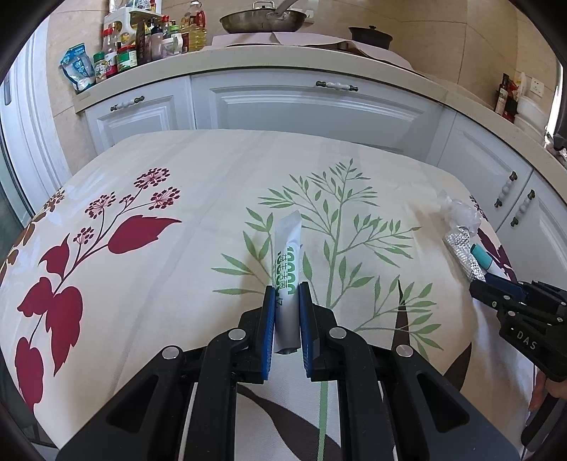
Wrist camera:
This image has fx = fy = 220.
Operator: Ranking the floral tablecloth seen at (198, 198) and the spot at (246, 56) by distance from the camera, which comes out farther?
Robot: the spot at (246, 56)
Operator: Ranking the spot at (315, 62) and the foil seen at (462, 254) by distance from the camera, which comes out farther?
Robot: the spot at (315, 62)
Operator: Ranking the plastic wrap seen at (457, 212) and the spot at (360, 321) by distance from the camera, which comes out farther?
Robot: the plastic wrap seen at (457, 212)
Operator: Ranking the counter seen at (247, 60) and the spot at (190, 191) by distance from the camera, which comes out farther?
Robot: the counter seen at (247, 60)
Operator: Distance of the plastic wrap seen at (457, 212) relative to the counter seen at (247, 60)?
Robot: 21.3 in
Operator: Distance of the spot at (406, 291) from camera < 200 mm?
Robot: yes
